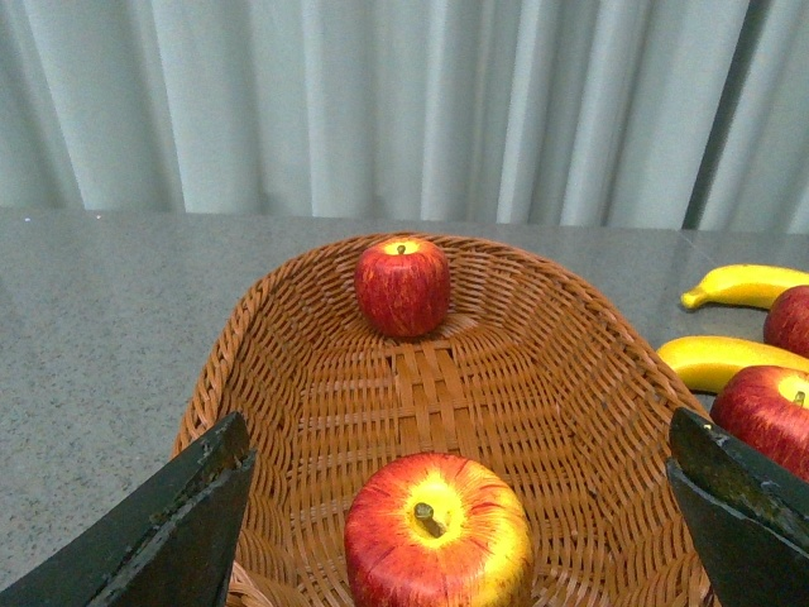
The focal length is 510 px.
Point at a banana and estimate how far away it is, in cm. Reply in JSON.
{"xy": [754, 285], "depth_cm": 45.9}
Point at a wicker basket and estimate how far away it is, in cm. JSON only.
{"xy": [535, 385], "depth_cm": 33.6}
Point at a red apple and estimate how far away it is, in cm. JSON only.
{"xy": [762, 404], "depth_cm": 25.9}
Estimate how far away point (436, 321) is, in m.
0.368
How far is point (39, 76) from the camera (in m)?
0.613
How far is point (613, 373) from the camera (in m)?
0.290
